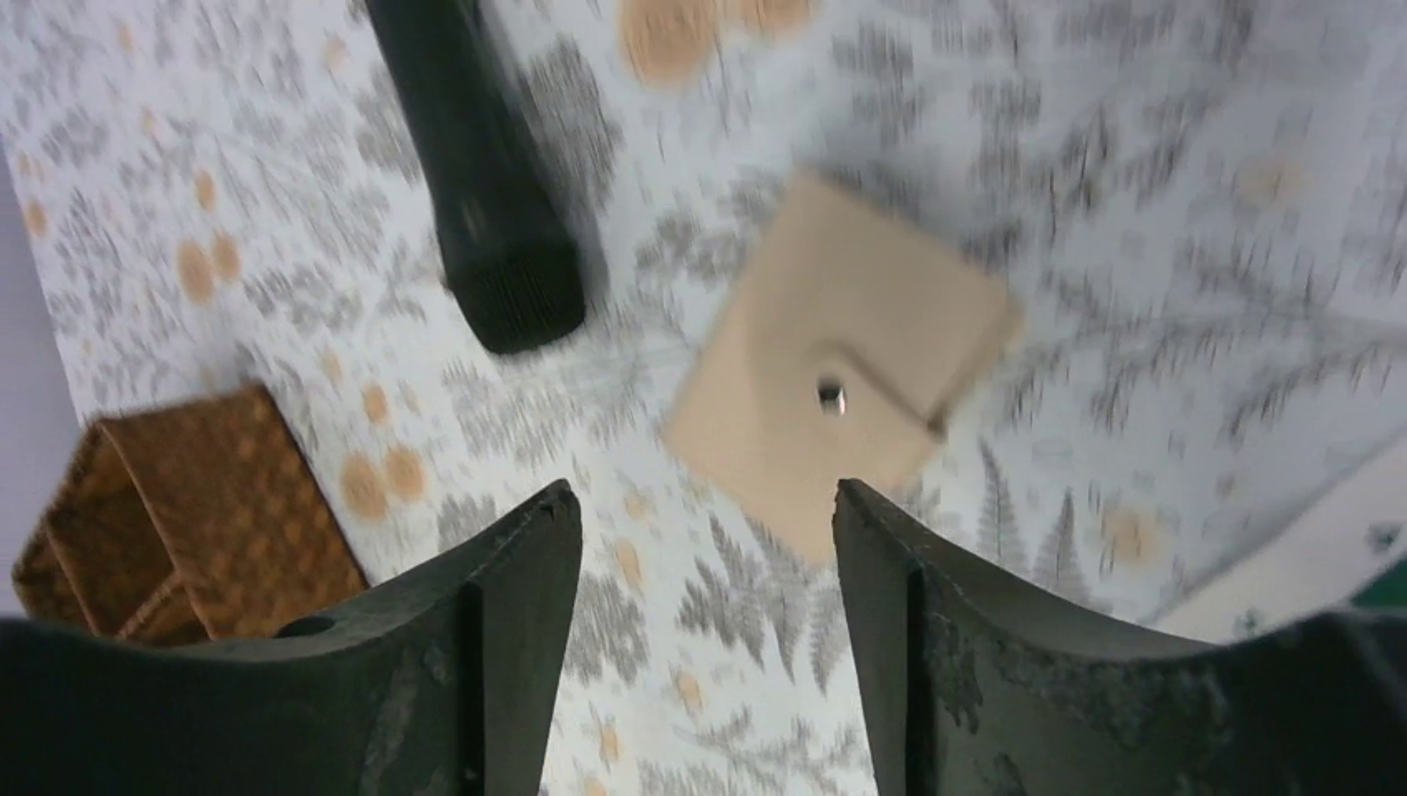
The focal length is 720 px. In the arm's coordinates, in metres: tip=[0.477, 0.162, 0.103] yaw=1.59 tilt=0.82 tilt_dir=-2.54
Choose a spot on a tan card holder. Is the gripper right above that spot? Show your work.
Tan card holder: at (866, 324)
Going straight down, the gripper lands at: (843, 417)
Gap right in the picture ≈ 0.006 m
Gap up in the picture ≈ 0.028 m
Picture right, in the arm's axes = (cos(yaw), sin(yaw)) = (cos(1.59), sin(1.59)) = (-0.019, 1.000)
Picture up, in the arm's axes = (-sin(yaw), cos(yaw)) = (-1.000, -0.019)
Move = gap right × picture right + gap up × picture up = 0.006 × (-0.019, 1.000) + 0.028 × (-1.000, -0.019) = (-0.028, 0.005) m
New position = tip + move = (0.477, 0.162) + (-0.028, 0.005) = (0.449, 0.167) m
Length of the move = √((-0.028)² + 0.005²) = 0.028 m
Lined up (within 0.02 m)? 0.028 ≥ 0.02, so no
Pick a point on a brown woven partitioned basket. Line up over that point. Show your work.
Brown woven partitioned basket: at (188, 551)
Going straight down, the gripper lands at: (843, 417)
Gap right in the picture ≈ -0.310 m
Gap up in the picture ≈ -0.090 m
Picture right, in the arm's axes = (cos(yaw), sin(yaw)) = (cos(1.59), sin(1.59)) = (-0.019, 1.000)
Picture up, in the arm's axes = (-sin(yaw), cos(yaw)) = (-1.000, -0.019)
Move = gap right × picture right + gap up × picture up = -0.310 × (-0.019, 1.000) + (-0.090) × (-1.000, -0.019) = (0.096, -0.308) m
New position = tip + move = (0.477, 0.162) + (0.096, -0.308) = (0.573, -0.146) m
Length of the move = √(0.096² + (-0.308)²) = 0.323 m
Lined up already (within 0.02 m)? 0.323 ≥ 0.02, so no
